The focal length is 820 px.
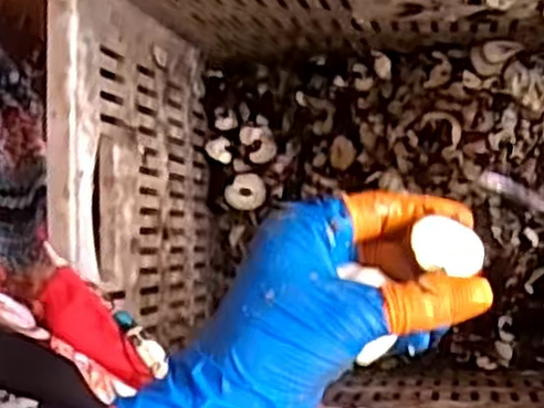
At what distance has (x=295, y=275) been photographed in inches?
12.75

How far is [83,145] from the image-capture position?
542 millimetres

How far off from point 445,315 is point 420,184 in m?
0.394

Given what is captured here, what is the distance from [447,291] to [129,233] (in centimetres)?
32.4

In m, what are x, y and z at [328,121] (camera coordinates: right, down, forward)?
(0.052, -0.074, 0.743)

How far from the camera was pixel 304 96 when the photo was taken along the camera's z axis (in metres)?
0.747

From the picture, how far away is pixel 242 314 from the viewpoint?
12.54 inches

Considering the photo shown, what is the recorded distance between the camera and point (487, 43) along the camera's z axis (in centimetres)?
64.3

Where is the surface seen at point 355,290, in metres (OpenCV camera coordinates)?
(0.033, 0.033, 0.318)

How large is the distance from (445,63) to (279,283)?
394 millimetres

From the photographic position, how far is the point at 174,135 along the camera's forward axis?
2.274 feet

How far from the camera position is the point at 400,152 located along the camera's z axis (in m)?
0.695

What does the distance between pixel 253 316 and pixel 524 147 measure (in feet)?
1.380

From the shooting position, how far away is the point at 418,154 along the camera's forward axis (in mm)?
688

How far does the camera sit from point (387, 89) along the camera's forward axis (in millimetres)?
701

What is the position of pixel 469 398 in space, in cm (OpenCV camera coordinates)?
(14.1, 14.1, 57.3)

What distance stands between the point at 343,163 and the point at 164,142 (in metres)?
0.158
